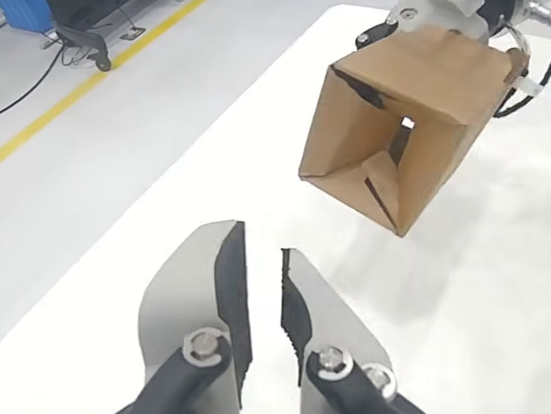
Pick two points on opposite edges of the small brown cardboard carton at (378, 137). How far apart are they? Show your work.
Real size ≈ 13.7 cm
Edge pixels: (338, 198), (451, 31)
Size in pixels = √((451 - 338)² + (198 - 31)²) = 202 px
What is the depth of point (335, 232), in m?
0.439
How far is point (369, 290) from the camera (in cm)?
39.5
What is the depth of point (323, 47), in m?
0.645
